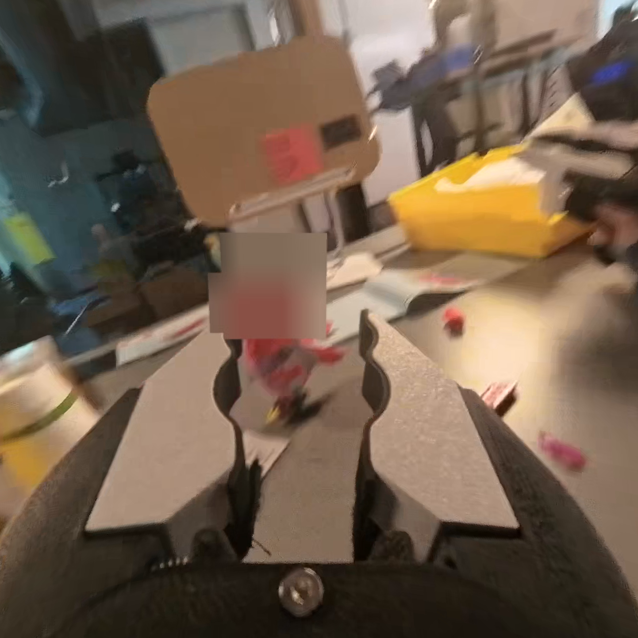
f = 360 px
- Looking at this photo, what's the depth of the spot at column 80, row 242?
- The camera is separated from the spot at column 80, row 242 by 4.81m.
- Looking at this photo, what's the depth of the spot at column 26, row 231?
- The camera is separated from the spot at column 26, row 231 by 4.76m.
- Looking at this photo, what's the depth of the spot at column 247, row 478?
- The camera is separated from the spot at column 247, row 478 by 0.26m.
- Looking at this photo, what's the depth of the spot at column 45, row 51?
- The camera is separated from the spot at column 45, row 51 by 3.99m.
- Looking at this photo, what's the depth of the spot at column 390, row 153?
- The camera is separated from the spot at column 390, row 153 by 5.14m.
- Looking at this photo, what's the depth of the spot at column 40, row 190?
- The camera is separated from the spot at column 40, row 190 by 4.56m.
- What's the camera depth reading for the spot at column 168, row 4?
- The range from the camera to the spot at column 168, row 4 is 3.41m.
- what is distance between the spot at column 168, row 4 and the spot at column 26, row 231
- As the crow flies, the spot at column 168, row 4 to the spot at column 26, row 231 is 3.34m.
